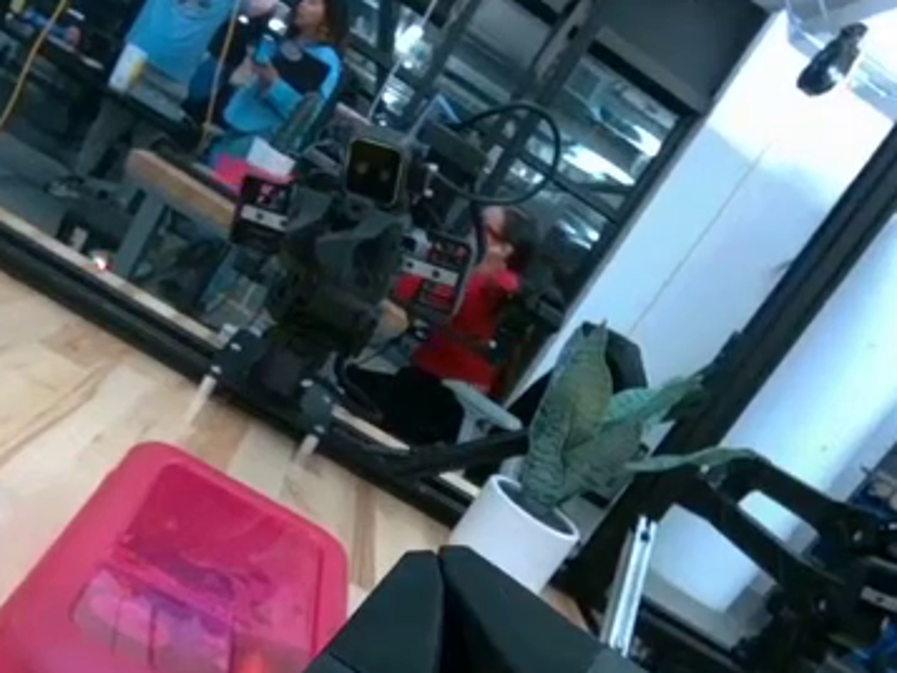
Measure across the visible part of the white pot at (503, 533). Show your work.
True size ≈ 9.1 cm
Opposite edges: (470, 505), (558, 562)
Apparent size = √((558 − 470)² + (562 − 505)²) = 105 px
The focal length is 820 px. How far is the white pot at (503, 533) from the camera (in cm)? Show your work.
Distance = focal length × true size / apparent size = 820 × 9.1 / 105 = 71.1 cm
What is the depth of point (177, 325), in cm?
80.0
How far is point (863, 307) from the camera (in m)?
3.787
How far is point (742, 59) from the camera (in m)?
3.918
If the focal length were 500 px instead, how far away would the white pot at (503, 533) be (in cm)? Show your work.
Distance = focal length × true size / apparent size = 500 × 9.1 / 105 = 43.3 cm
